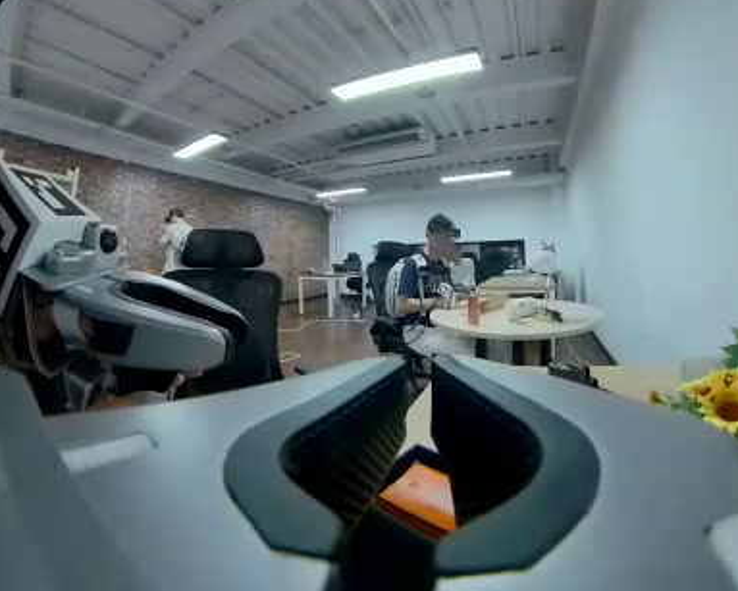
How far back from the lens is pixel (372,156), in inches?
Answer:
Around 159.8 inches.
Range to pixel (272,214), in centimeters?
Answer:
That's 556.0 centimeters.
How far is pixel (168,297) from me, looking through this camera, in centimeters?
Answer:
20.9 centimeters.
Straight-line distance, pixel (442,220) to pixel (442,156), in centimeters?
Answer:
About 277.1 centimeters.
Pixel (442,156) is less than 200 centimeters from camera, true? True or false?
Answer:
False.
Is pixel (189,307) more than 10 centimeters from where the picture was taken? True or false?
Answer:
True.
